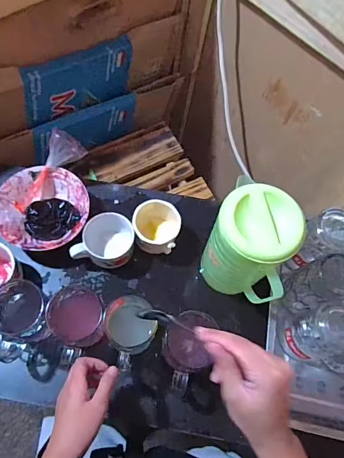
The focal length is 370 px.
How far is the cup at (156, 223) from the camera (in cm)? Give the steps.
Edge pixels: (156, 199), (156, 254)
Real size ≈ 9.5 cm
Size in pixels = 254 - 199 = 55 px
Distance from the camera = focal length · real size / size in pixels = 370 · 9.5 / 55 = 63.9 cm
